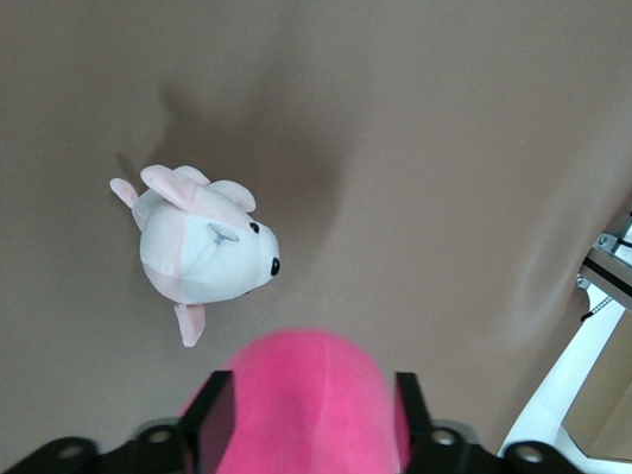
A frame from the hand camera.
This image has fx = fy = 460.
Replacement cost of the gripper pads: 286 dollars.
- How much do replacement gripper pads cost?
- They cost 286 dollars.
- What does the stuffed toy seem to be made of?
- It seems to be made of soft fabric with stuffing inside.
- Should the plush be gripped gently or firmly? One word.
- Gently
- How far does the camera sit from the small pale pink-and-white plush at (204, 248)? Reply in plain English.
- From the viewpoint of this photo, the small pale pink-and-white plush at (204, 248) is 35.0 centimeters away.
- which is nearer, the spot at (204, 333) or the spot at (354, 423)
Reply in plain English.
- In the comparison between the spot at (204, 333) and the spot at (354, 423), the closer to the camera is the spot at (354, 423).
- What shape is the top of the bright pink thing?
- Its top is rounded like a dome.
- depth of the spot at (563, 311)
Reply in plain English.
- The estimated depth of the spot at (563, 311) from the camera is 60.0 centimeters.
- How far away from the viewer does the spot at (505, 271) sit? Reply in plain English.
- The camera is separated from the spot at (505, 271) by 56.6 centimeters.
